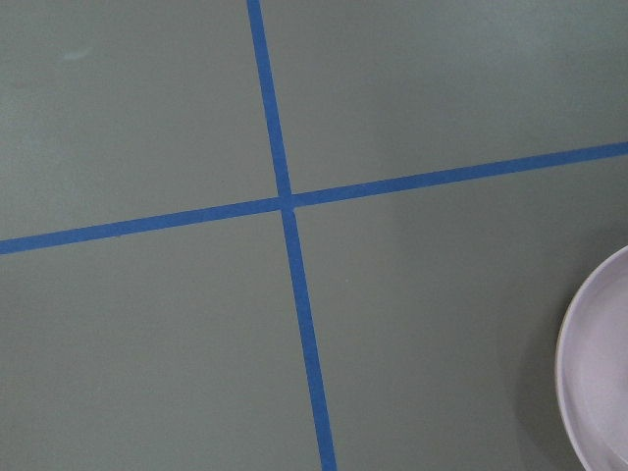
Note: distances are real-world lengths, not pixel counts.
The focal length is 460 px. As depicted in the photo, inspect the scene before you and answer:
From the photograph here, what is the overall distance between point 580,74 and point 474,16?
94mm

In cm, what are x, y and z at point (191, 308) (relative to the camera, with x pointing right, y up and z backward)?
(-8.7, -5.0, -32.3)

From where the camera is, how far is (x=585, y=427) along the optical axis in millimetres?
307

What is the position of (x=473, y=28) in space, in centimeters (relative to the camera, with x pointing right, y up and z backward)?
(12.6, 16.5, -35.9)

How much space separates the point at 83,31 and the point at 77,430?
0.967 ft

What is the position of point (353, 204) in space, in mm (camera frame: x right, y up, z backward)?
(29, 24, -336)

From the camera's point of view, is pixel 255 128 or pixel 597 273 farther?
pixel 255 128

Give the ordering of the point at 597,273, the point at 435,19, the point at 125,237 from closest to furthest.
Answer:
the point at 597,273, the point at 125,237, the point at 435,19

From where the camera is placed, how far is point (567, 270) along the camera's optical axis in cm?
33.1

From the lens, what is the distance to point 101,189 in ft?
1.10

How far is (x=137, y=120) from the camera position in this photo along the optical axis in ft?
1.12

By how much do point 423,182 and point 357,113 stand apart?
0.237 ft

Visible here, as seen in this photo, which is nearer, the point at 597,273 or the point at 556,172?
the point at 597,273

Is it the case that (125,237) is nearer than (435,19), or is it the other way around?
(125,237)

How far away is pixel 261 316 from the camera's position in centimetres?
32.2

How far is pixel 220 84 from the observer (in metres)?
0.35

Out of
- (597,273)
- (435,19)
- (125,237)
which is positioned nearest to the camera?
(597,273)

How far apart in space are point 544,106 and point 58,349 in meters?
0.40

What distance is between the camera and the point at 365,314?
1.062ft

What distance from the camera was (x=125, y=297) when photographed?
323mm

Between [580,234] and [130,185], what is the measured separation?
0.33 metres

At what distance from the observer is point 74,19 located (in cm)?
35.4

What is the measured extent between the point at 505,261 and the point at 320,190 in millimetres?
144
